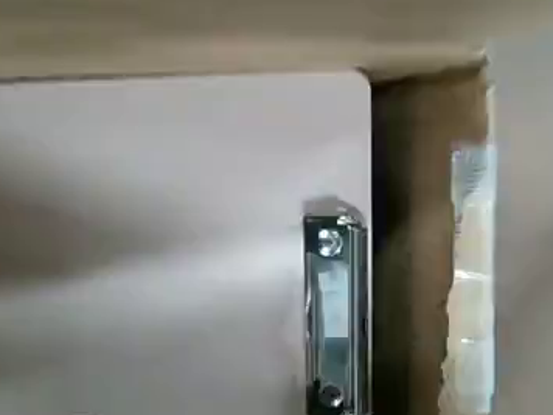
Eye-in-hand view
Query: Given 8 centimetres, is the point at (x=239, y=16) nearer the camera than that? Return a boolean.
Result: False
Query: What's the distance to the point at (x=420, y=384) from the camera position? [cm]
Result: 22.5 centimetres.
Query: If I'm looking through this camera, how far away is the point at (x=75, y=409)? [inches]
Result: 9.0 inches.
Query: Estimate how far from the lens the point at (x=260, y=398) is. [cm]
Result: 22.3 centimetres.
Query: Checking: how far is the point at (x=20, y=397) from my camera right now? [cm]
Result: 23.1 centimetres.
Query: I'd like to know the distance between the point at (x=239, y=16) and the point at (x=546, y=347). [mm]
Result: 435 millimetres.
